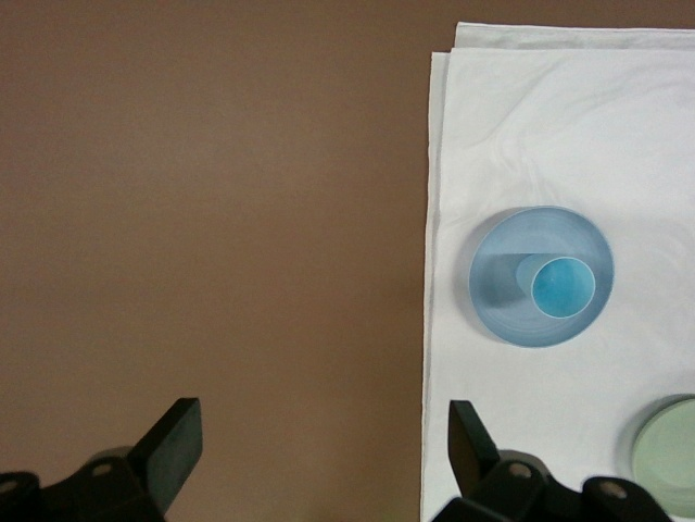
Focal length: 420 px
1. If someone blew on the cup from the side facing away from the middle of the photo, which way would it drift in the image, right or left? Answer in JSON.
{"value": "left"}
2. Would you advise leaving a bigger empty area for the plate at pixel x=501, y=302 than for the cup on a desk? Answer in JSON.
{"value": "yes"}
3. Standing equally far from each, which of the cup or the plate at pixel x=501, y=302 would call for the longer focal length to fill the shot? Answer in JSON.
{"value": "the cup"}
